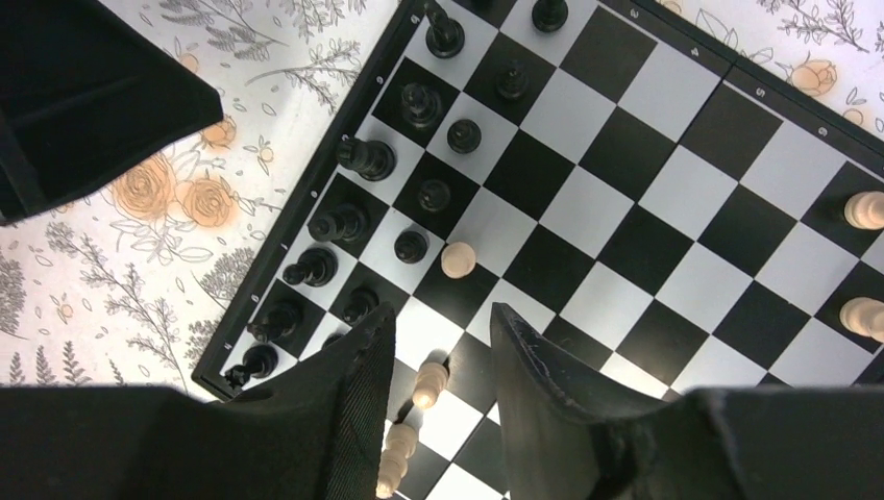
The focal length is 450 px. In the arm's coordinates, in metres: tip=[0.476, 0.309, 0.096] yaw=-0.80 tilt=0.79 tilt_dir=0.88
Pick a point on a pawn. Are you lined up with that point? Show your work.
Pawn: pixel (863, 208)
Where the gripper would land if lowered vertically: (462, 278)
Error right in the picture ≈ 0.171 m
Error up in the picture ≈ 0.032 m
Picture right, in the arm's axes = (cos(yaw), sin(yaw)) = (cos(-0.80), sin(-0.80)) = (0.697, -0.717)
Picture up, in the arm's axes = (-sin(yaw), cos(yaw)) = (0.717, 0.697)
Move = error right · picture right + error up · picture up = 0.171 · (0.697, -0.717) + 0.032 · (0.717, 0.697) = (0.142, -0.100) m
Target = tip + move = (0.476, 0.309) + (0.142, -0.100) = (0.618, 0.209) m
Length of the move = √(0.142² + (-0.100)²) = 0.174 m
Lined up (within 0.02 m)? 0.174 ≥ 0.02, so no
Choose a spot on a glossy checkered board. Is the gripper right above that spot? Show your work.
Glossy checkered board: pixel (648, 188)
Where the gripper would land if lowered vertically: (462, 278)
Error right in the picture ≈ 0.086 m
Error up in the picture ≈ 0.042 m
Picture right, in the arm's axes = (cos(yaw), sin(yaw)) = (cos(-0.80), sin(-0.80)) = (0.697, -0.717)
Picture up, in the arm's axes = (-sin(yaw), cos(yaw)) = (0.717, 0.697)
Move = error right · picture right + error up · picture up = 0.086 · (0.697, -0.717) + 0.042 · (0.717, 0.697) = (0.090, -0.032) m
Target = tip + move = (0.476, 0.309) + (0.090, -0.032) = (0.566, 0.277) m
Length of the move = √(0.090² + (-0.032)²) = 0.096 m
Lined up (within 0.02 m)? 0.096 ≥ 0.02, so no
